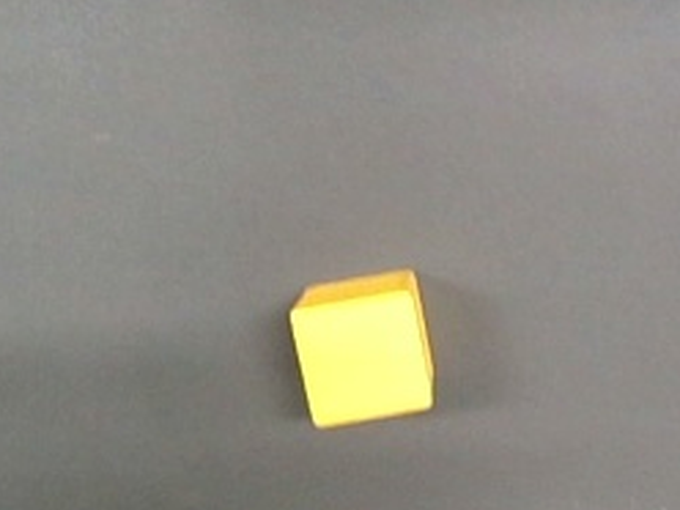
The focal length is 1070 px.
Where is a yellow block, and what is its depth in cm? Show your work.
Pixel: (363, 324)
Edges: (301, 360), (425, 338)
Span in the image = sqrt((425 - 301)^2 + (360 - 338)^2) = 126 px
Physical span ≈ 5.2 cm
Depth = focal length * physical span / span in the image = 1070 * 5.2 / 126 = 44.2 cm
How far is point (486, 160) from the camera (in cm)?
47.3
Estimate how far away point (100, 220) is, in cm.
47.2
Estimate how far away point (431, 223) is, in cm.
47.7
